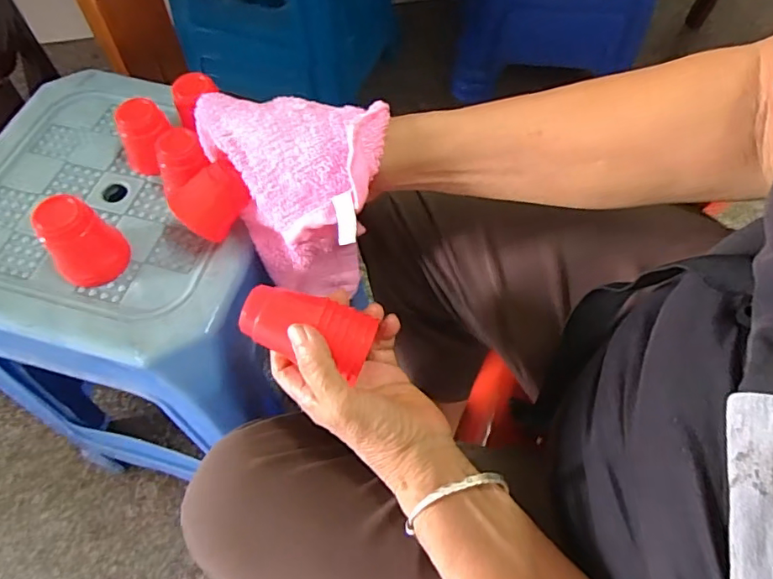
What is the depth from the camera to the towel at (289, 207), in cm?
39.5
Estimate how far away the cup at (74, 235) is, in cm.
39.5
